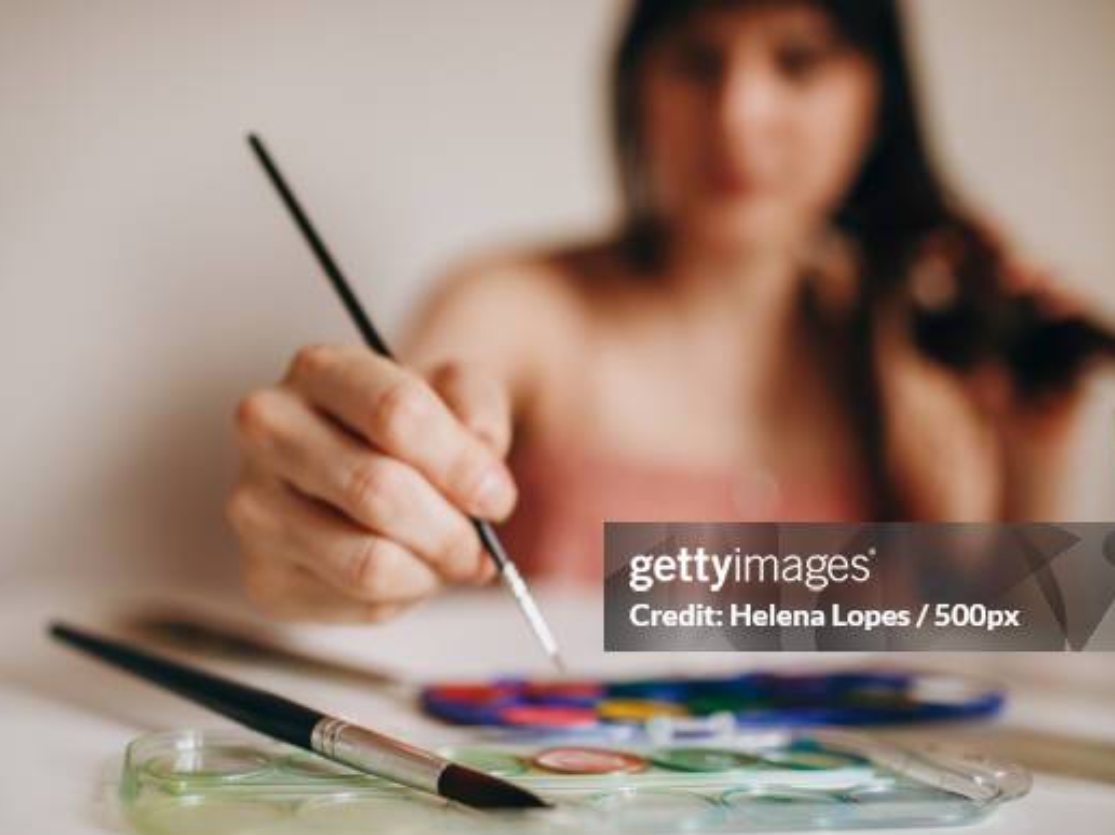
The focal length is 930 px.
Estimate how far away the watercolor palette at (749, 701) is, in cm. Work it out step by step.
Opposite edges: (419, 697), (1005, 697)
True size ≈ 21.5 cm
Size in the image = 1005 - 419 = 586 px
Depth = focal length * true size / size in the image = 930 * 21.5 / 586 = 34.1 cm
